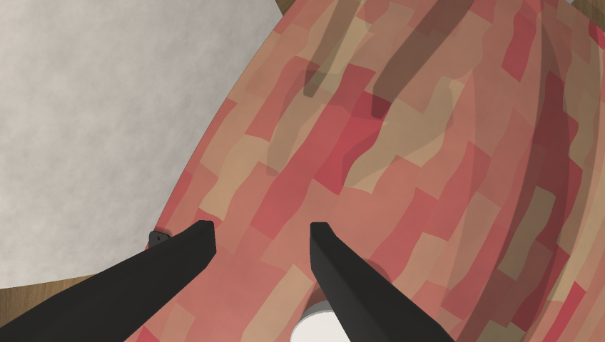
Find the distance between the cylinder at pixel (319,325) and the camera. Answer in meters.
Approximately 0.175 m.
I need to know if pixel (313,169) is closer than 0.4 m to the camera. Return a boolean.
True
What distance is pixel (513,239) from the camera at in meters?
Approximately 0.173 m.
